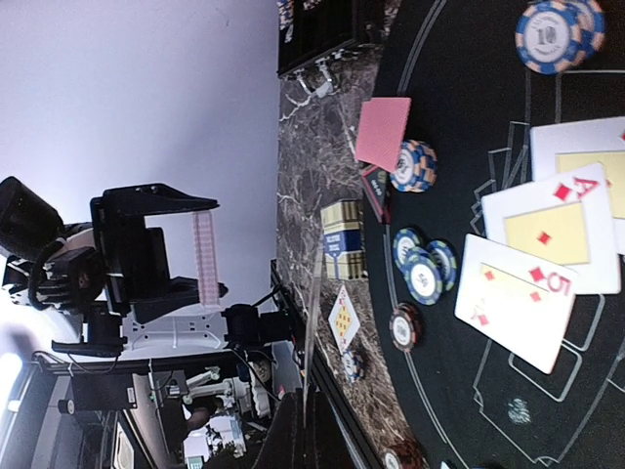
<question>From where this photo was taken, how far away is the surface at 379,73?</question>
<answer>Approximately 294 millimetres</answer>
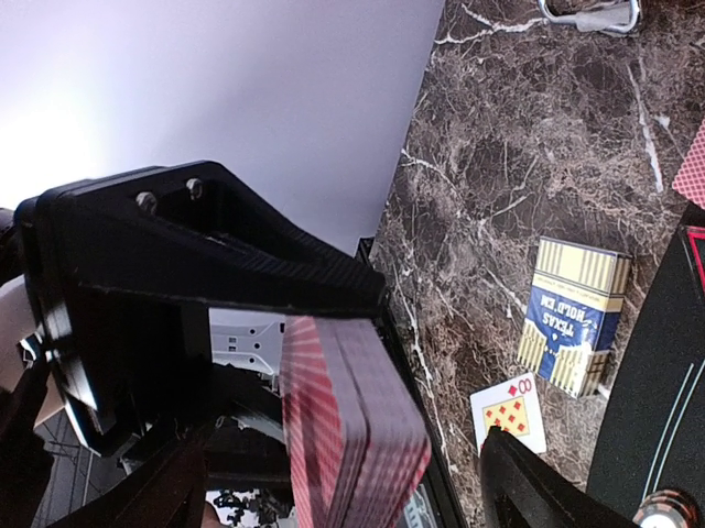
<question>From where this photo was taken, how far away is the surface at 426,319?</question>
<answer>Approximately 422 millimetres</answer>
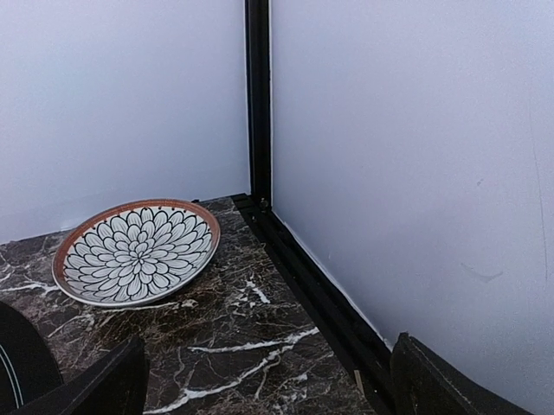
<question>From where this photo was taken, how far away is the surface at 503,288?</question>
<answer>Approximately 148 millimetres</answer>
